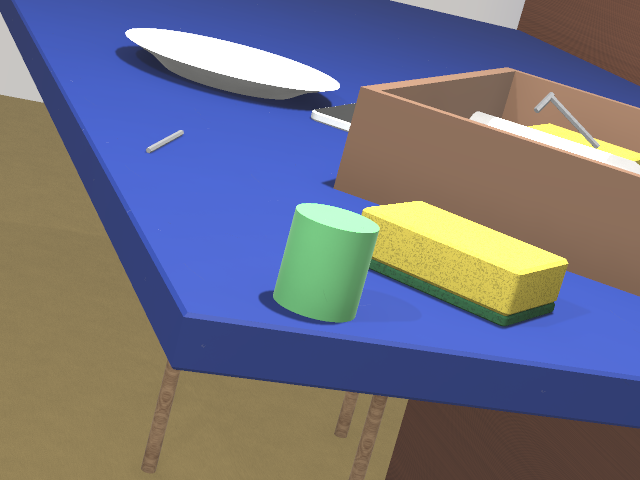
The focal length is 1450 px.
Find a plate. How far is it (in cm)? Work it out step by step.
Pixel: (231, 64)
Opposite edges: (136, 43), (326, 90)
Size in the image = √((326 - 136)² + (90 - 43)²) = 196 px
True size ≈ 17.8 cm
Distance from the camera = focal length × true size / size in the image = 1450 × 17.8 / 196 = 131.7 cm
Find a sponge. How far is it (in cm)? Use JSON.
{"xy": [465, 263], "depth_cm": 81.0}
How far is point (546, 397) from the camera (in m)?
0.76
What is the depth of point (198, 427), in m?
2.93
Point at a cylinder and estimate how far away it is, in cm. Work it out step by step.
Pixel: (325, 262)
Opposite edges: (284, 252), (366, 274)
Size in the image = √((366 - 284)² + (274 - 252)²) = 85 px
True size ≈ 4.3 cm
Distance from the camera = focal length × true size / size in the image = 1450 × 4.3 / 85 = 73.4 cm
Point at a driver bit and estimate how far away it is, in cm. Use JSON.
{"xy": [164, 141], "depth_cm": 101.3}
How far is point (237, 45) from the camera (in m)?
1.43
